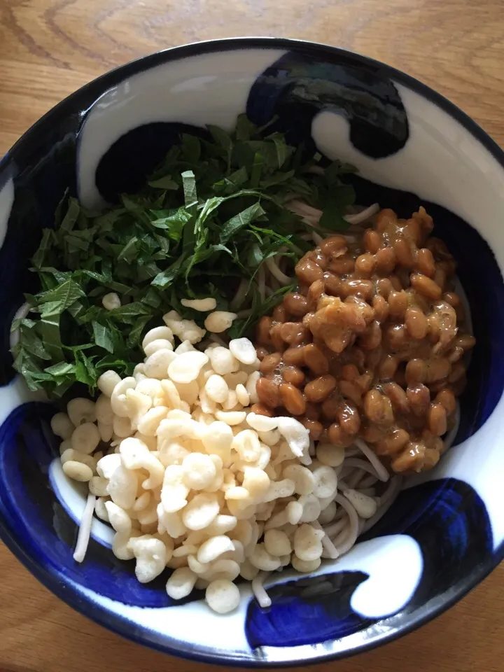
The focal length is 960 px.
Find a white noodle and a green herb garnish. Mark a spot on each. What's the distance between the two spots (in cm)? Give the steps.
White noodle: pixel (85, 529), depth ≈ 33.8 cm
Green herb garnish: pixel (169, 253), depth ≈ 36.0 cm
Offset across the image ≈ 10.3 cm
Depth offset = 36.0 − 33.8 = 2.2 cm
Straight-line distance = √(offset across the image² + depth offset²) = √(10.3² + 2.2²) = 10.5 cm
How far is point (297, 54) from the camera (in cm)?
34.3
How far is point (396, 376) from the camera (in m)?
0.352
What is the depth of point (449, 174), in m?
0.351
